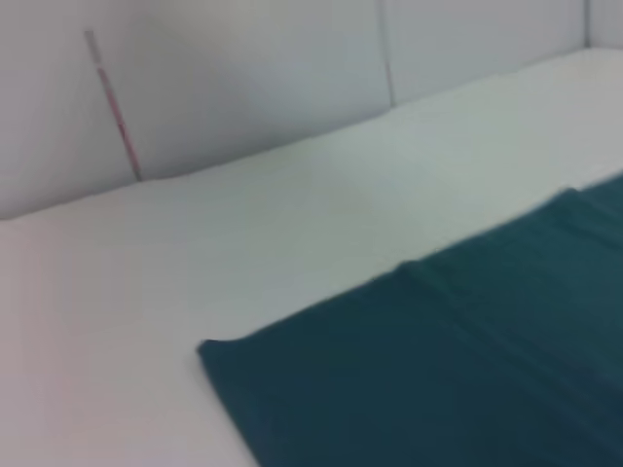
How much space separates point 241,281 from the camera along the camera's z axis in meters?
0.516

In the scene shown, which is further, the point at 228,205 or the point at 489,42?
the point at 489,42

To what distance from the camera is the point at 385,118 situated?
0.846 meters

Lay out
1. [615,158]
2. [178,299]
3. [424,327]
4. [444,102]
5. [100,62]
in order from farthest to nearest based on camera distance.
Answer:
[444,102] → [100,62] → [615,158] → [178,299] → [424,327]

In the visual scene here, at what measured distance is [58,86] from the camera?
2.274 ft

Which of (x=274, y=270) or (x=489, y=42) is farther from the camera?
(x=489, y=42)

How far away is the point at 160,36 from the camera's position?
2.350 ft

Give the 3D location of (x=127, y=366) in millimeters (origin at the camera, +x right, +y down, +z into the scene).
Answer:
(-131, 95, 439)

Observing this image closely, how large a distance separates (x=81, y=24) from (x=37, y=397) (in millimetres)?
443

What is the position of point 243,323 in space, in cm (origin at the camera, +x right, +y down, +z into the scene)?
(-4.7, 6.7, 46.0)

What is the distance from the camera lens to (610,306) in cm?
40.2

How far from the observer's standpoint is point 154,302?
1.676ft

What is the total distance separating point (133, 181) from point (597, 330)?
57.9cm

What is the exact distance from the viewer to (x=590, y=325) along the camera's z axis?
39.0 cm

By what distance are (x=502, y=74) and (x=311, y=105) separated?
0.322 meters

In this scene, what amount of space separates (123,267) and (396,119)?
1.447ft

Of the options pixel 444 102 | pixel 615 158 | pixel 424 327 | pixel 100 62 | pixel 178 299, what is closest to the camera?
pixel 424 327

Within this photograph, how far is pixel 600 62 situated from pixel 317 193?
20.64 inches

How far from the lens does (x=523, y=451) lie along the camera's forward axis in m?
0.314

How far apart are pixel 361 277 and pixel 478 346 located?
0.408ft

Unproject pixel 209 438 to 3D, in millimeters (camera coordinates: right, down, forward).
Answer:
(-58, 122, 361)

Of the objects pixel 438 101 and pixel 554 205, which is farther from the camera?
pixel 438 101

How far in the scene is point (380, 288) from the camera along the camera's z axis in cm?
46.8
